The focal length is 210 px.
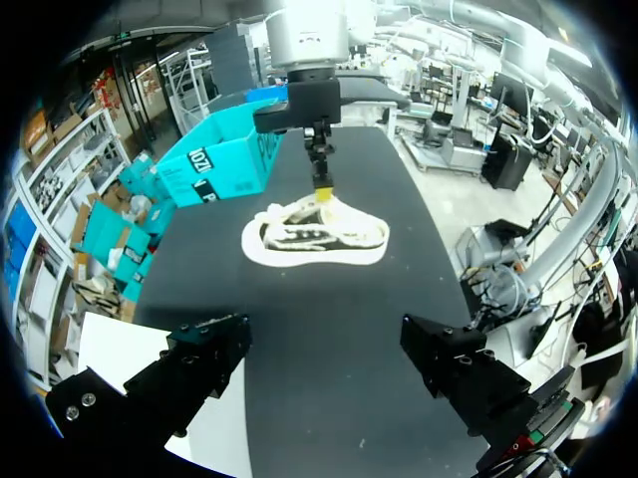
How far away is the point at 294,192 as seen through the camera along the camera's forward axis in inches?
19.58

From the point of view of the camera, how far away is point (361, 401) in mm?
230

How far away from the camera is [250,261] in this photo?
38.4 cm

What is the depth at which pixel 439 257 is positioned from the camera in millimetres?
363

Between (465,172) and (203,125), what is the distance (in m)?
2.220

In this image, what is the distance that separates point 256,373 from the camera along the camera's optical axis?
26.0 cm

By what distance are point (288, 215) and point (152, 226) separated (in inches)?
64.50

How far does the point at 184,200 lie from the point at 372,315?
556 mm

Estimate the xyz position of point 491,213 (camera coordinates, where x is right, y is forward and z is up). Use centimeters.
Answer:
(145.4, 140.3, 27.2)

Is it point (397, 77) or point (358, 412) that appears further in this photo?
point (397, 77)

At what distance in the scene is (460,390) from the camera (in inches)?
1.79

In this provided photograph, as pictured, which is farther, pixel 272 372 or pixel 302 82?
pixel 272 372

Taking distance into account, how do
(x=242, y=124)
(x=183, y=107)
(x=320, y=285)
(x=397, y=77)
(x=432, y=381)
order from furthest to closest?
(x=397, y=77), (x=183, y=107), (x=242, y=124), (x=320, y=285), (x=432, y=381)

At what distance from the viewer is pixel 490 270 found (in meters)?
0.791

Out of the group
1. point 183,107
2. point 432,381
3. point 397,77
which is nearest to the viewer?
point 432,381

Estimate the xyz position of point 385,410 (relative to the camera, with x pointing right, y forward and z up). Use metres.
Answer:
(0.083, 0.217, -0.231)

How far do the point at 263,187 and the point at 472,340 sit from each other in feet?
1.720

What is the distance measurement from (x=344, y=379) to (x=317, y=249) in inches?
8.21

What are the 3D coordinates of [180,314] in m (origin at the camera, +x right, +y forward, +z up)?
(-0.276, 0.319, -0.133)

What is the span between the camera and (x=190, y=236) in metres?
0.437

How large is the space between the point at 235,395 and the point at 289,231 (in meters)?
0.264

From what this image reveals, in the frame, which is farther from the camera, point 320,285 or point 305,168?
point 305,168

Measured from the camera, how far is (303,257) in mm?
365
